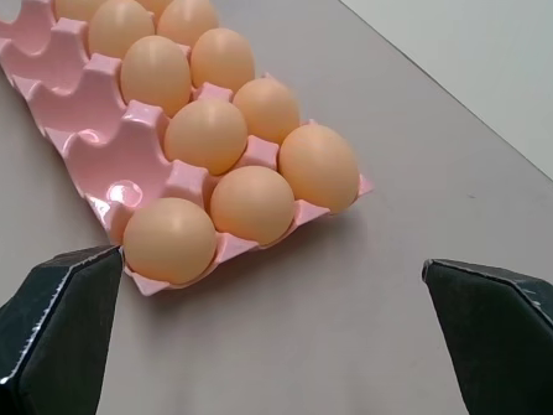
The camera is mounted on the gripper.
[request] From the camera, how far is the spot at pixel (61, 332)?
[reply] 6.4 centimeters
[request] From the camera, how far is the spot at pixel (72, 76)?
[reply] 28.8 centimeters
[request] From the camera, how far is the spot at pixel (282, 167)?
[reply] 25.3 centimeters
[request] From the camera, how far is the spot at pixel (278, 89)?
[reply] 26.9 centimeters
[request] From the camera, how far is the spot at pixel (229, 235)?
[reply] 22.0 centimeters
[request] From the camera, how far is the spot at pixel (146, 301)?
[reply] 21.7 centimeters
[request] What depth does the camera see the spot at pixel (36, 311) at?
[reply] 6.3 centimeters
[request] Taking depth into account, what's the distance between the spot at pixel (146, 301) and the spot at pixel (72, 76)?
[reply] 15.4 centimeters
